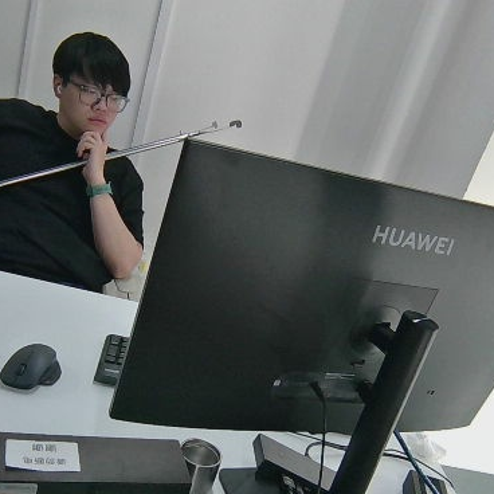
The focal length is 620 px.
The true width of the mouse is 82 millimeters.
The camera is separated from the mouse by 906 millimeters.
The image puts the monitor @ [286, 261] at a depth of 615 millimeters.
